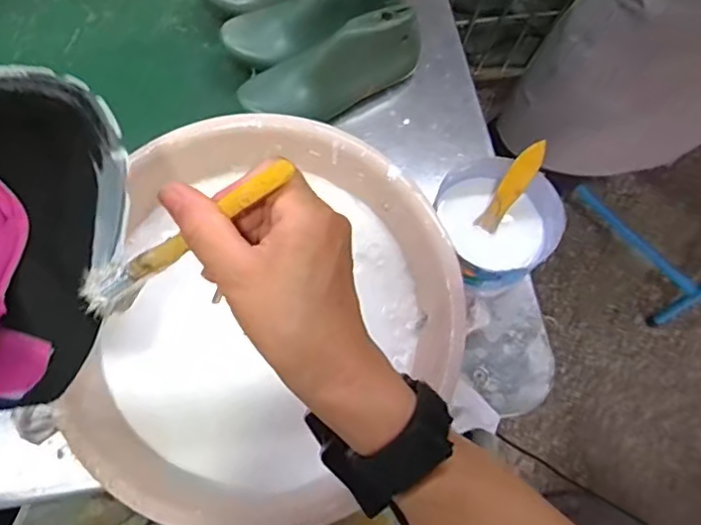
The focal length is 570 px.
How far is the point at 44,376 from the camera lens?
0.980 feet

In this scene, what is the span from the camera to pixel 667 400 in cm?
129.1

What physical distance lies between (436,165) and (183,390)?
1.100ft

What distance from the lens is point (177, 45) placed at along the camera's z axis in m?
0.670

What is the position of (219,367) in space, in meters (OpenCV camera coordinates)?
(-0.107, 0.085, 0.467)

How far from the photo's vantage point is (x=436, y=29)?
64.0 centimetres

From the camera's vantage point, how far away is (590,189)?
1464mm

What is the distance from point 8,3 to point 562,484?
124.5cm

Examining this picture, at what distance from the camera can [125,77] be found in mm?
659

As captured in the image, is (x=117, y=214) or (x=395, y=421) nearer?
(x=395, y=421)

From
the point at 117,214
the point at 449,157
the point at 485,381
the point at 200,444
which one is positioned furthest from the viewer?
the point at 449,157

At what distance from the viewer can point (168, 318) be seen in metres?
0.470

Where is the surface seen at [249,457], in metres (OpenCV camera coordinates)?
(-0.078, 0.146, 0.444)

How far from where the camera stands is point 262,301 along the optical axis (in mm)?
273

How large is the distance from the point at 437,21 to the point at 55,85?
47.0 cm

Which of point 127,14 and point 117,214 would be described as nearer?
point 117,214

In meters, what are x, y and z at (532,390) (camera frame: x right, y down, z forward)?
(0.162, 0.113, 0.541)

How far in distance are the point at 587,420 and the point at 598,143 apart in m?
0.629

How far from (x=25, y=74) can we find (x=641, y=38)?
697mm

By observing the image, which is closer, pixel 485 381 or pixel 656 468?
pixel 485 381

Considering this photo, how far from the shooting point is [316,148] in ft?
1.580

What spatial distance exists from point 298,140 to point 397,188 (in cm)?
9.4

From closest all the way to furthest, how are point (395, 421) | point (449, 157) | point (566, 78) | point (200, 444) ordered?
point (395, 421), point (200, 444), point (449, 157), point (566, 78)
